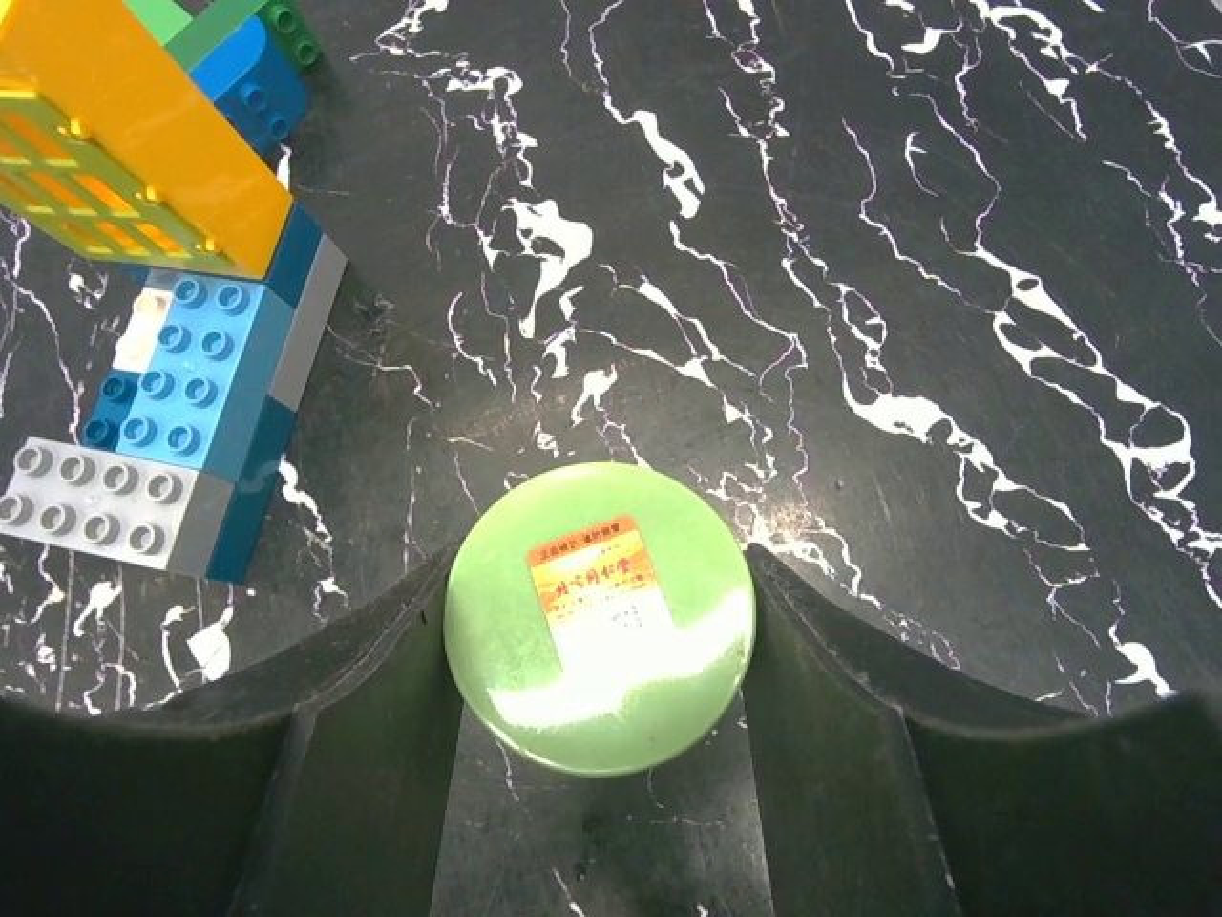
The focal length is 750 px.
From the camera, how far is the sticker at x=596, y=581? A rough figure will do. Somewhere near 12 centimeters.
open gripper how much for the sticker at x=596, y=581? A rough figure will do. Looks like 2 centimeters.
